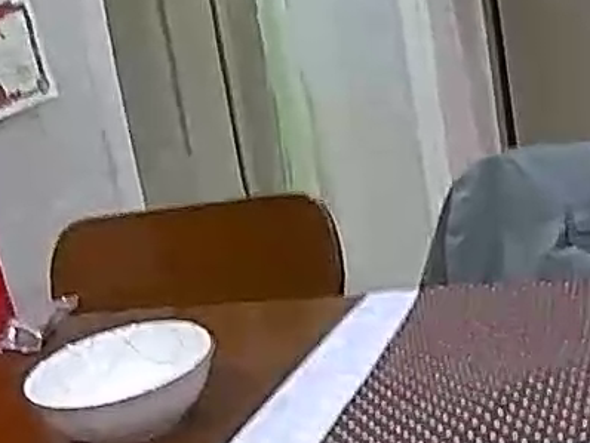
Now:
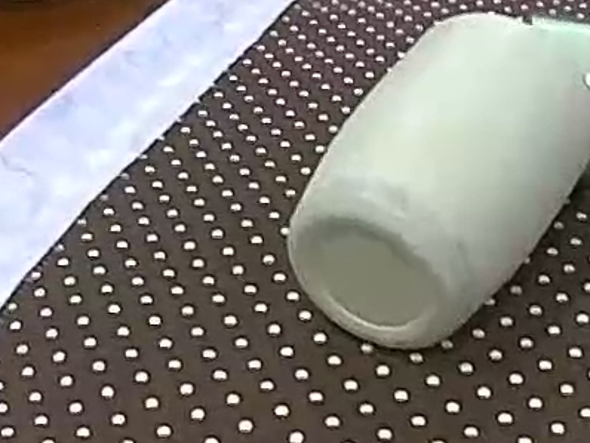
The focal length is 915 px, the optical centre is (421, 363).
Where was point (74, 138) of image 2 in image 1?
out of view
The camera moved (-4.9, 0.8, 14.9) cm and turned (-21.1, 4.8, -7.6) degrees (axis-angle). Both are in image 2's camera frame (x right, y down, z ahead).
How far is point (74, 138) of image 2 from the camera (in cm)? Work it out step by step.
In image 1: out of view, so can't triangulate
Depth ≈ 38.5 cm
